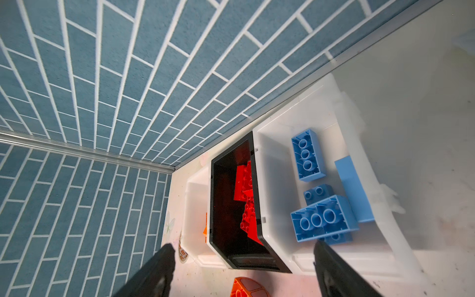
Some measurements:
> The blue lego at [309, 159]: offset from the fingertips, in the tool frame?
0.096 m to the right, 0.023 m down and 0.145 m forward
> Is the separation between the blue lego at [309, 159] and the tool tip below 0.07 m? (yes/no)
No
